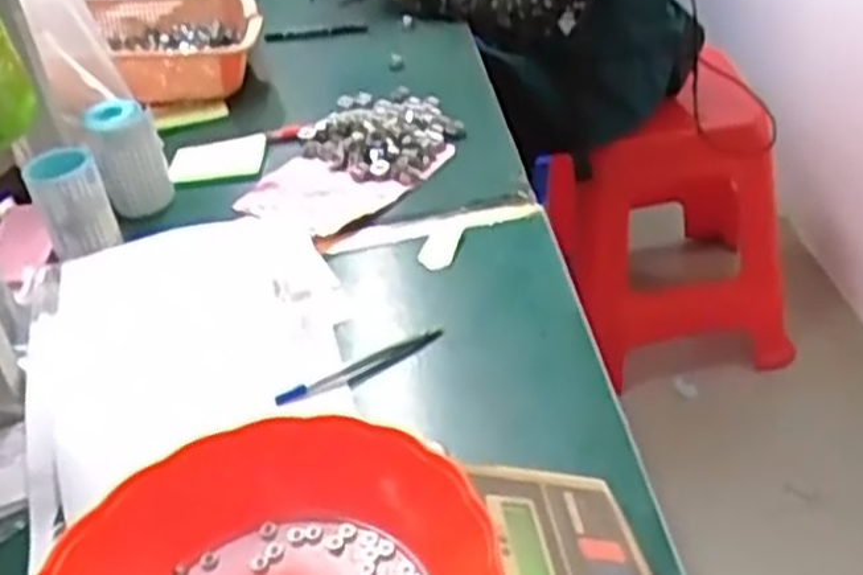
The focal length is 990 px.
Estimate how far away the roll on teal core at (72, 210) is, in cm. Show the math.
Endpoints: (51, 149), (90, 253)
Physical span: about 10.4 cm
Span in pixels = sqrt((90 - 51)^2 + (253 - 149)^2) = 111 px
Depth = focal length * physical span / span in pixels = 990 * 10.4 / 111 = 92.8 cm
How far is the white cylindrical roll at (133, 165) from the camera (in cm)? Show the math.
Endpoints: (105, 100), (154, 215)
Physical span: about 12.7 cm
Span in pixels = sqrt((154 - 105)^2 + (215 - 100)^2) = 125 px
Depth = focal length * physical span / span in pixels = 990 * 12.7 / 125 = 100.6 cm
